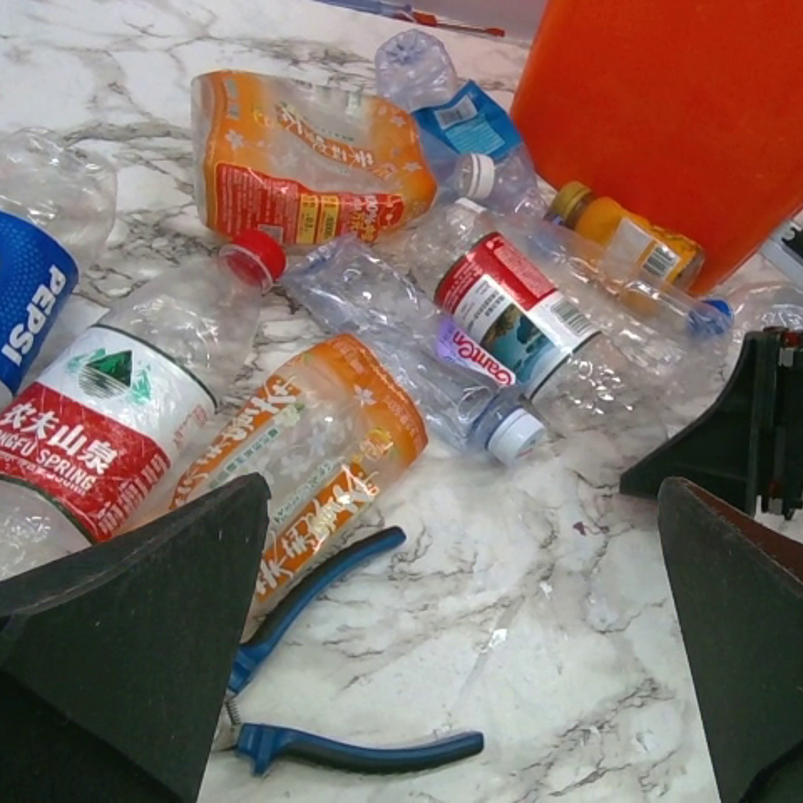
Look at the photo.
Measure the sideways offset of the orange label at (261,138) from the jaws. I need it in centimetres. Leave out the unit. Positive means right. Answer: -12.7
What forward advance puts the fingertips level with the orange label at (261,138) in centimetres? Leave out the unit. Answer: 28.3
